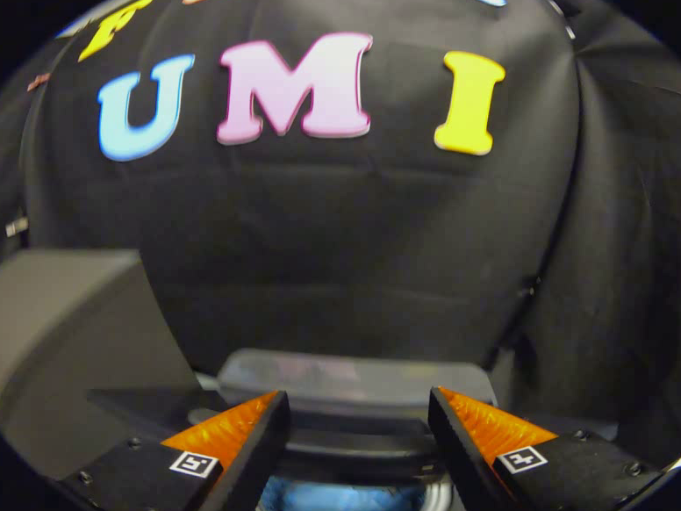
depth from camera for the point at column 533, row 283
In inches, please.
22.7
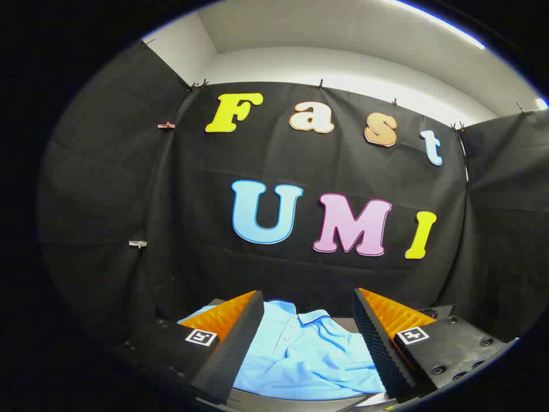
depth from camera for the point at column 444, row 161
In inches, please.
29.0
